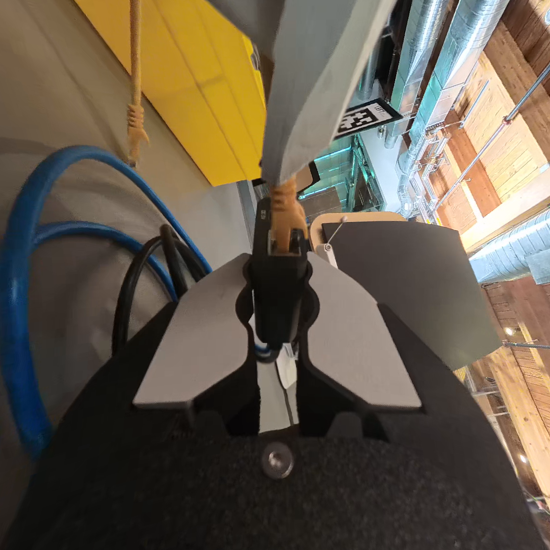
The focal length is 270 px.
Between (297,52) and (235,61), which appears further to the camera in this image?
(235,61)

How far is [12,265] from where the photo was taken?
69mm

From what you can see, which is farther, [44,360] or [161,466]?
[44,360]

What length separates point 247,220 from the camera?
1.768 feet

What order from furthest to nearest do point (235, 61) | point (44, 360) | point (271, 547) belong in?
1. point (235, 61)
2. point (44, 360)
3. point (271, 547)

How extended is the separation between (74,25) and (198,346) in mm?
240

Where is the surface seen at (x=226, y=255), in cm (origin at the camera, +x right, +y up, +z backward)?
(-6.3, 2.6, -35.5)

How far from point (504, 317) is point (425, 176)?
2.713 metres

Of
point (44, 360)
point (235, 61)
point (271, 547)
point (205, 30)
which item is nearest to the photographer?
point (271, 547)

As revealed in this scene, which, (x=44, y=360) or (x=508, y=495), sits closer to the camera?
(x=508, y=495)

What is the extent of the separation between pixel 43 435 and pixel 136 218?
143mm

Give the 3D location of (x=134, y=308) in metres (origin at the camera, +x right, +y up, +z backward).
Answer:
(-0.083, -0.020, -0.161)

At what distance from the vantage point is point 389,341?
78mm

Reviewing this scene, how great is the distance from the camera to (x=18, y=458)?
8.9 centimetres

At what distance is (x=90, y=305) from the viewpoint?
0.433 ft

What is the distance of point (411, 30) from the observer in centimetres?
343.6

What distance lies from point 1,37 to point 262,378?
0.358 meters

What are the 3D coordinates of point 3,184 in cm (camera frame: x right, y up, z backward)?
(-10.8, 3.6, -10.9)

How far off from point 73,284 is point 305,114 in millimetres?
127

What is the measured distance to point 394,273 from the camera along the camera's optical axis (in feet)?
1.569

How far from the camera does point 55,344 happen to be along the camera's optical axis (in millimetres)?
111

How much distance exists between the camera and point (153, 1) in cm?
18.6

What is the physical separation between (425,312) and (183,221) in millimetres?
439
